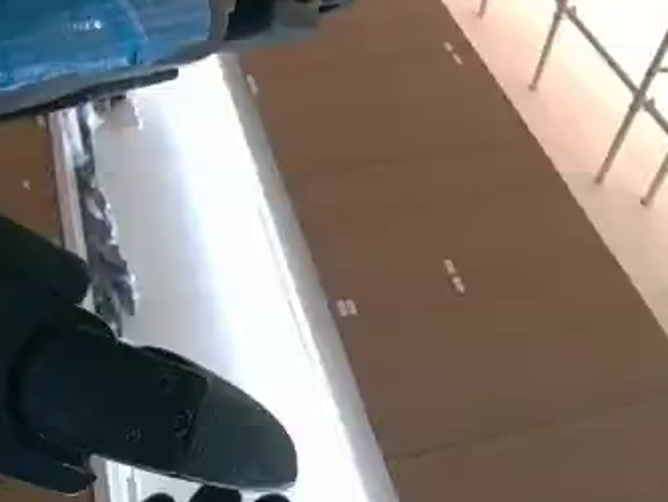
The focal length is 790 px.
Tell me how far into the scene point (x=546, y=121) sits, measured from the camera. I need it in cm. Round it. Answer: 314cm
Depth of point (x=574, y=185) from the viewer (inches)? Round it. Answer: 116in
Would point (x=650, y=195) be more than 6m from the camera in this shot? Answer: no
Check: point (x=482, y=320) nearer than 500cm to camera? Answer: yes
